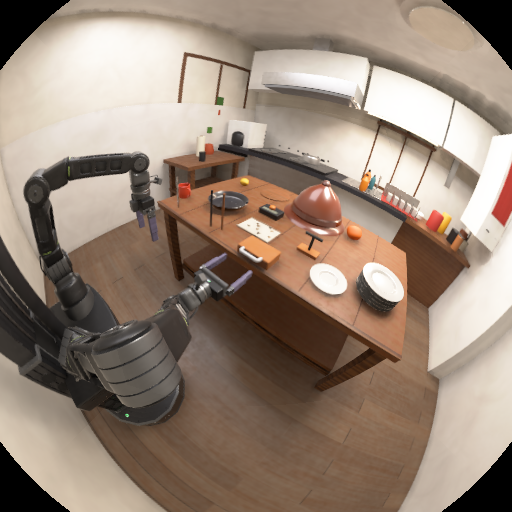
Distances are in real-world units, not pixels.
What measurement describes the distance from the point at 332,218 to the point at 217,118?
8.790ft

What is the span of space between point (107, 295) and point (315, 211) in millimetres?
1927

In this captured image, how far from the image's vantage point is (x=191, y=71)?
164.3 cm

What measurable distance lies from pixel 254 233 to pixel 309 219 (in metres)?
0.388

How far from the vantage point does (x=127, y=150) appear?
174.2cm

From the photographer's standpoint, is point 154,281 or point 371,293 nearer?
point 371,293

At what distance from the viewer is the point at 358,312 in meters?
0.735

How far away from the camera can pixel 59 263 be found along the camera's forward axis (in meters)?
0.405

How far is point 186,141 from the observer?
7.783ft

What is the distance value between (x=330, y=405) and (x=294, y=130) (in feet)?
12.408

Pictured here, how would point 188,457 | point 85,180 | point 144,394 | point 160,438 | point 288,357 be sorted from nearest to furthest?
1. point 144,394
2. point 188,457
3. point 160,438
4. point 288,357
5. point 85,180

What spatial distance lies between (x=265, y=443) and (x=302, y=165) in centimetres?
275.2

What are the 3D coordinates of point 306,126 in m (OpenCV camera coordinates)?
(0.864, -2.217, 2.660)

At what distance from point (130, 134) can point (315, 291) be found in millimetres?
2587

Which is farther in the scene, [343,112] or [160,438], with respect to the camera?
[343,112]

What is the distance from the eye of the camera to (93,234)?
1890 mm

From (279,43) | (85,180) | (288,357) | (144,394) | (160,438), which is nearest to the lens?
(144,394)

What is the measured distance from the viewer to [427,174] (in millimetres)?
1814

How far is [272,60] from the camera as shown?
1.777 meters

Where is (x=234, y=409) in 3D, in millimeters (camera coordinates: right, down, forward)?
(-141, 1010, 963)

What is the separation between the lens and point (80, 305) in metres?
0.467

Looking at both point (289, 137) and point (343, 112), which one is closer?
point (343, 112)

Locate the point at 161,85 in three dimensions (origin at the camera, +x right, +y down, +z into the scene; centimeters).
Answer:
(-120.3, -217.1, 151.3)
